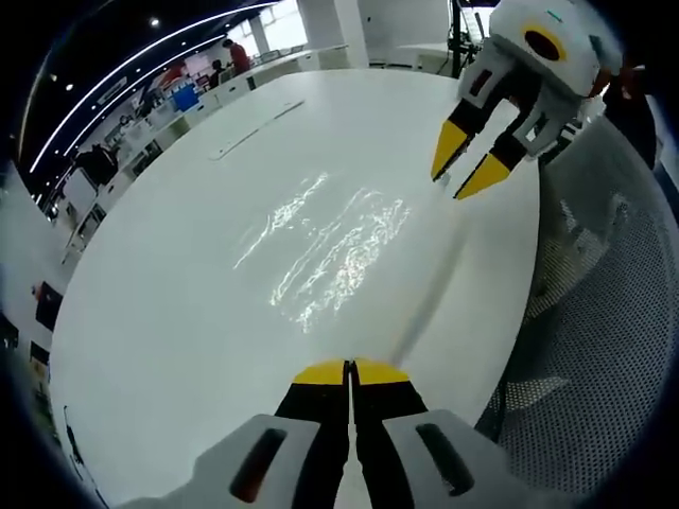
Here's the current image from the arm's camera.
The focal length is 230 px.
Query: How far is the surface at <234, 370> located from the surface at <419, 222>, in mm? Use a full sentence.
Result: As the crow flies, the surface at <234, 370> to the surface at <419, 222> is 243 mm.
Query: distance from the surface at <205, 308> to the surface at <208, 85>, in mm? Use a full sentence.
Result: Taking depth into account, the surface at <205, 308> and the surface at <208, 85> are 4585 mm apart.
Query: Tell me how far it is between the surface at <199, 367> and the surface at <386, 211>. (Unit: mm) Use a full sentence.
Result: The surface at <386, 211> lies at a distance from the surface at <199, 367> of about 272 mm.
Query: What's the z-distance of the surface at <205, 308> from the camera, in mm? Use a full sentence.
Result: The surface at <205, 308> lies at roughly 223 mm from the camera.
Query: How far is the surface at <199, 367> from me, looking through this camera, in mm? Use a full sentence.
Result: From where the picture was taken, the surface at <199, 367> is about 185 mm away.
